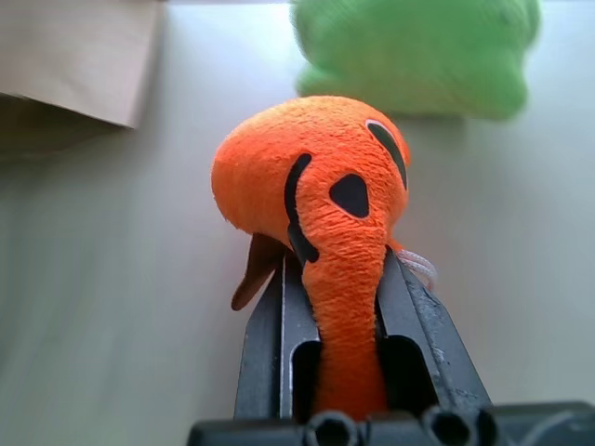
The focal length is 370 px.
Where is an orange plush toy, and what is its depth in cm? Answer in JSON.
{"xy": [310, 174], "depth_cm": 7.2}
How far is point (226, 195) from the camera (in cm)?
9.1
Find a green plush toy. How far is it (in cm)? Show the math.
Pixel: (403, 56)
Opposite edges: (308, 59), (522, 59)
Span in pixels = 522 - 308 = 214 px
Real span ≈ 7.3 cm
Distance from the camera = focal length × real span / span in pixels = 370 × 7.3 / 214 = 12.6 cm
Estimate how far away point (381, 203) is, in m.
0.07
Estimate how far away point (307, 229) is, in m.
0.07
